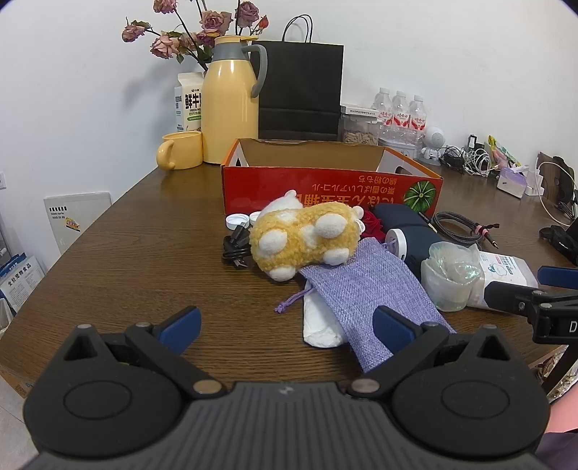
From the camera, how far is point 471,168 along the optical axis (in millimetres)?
794

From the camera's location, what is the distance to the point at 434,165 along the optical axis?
79.7 centimetres

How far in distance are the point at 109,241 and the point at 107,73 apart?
78.7 cm

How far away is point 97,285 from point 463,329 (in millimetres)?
364

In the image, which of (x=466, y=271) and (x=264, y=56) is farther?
(x=264, y=56)

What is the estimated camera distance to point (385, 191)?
1.196 ft

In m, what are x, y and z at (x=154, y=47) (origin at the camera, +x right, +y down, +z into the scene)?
(-0.316, -0.460, 0.458)

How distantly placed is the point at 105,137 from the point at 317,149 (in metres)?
0.78

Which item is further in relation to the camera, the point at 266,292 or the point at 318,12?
the point at 318,12

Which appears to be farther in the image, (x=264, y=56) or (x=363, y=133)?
(x=363, y=133)

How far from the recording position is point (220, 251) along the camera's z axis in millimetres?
297

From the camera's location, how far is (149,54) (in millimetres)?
645

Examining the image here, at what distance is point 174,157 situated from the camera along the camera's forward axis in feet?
1.82

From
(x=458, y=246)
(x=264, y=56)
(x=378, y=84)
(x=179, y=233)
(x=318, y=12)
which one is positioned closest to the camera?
(x=458, y=246)

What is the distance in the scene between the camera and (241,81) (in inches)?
20.38

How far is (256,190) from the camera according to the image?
0.35m

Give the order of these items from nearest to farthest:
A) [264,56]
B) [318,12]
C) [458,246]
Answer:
[458,246], [264,56], [318,12]

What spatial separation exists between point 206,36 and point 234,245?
55.0cm

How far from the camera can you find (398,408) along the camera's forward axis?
0.05m

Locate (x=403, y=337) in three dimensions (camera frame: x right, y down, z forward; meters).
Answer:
(0.049, 0.041, 0.102)

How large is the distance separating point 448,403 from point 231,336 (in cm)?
17.4

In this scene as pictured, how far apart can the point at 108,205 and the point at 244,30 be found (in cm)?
80.9

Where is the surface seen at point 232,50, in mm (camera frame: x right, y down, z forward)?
(-124, -432, 489)
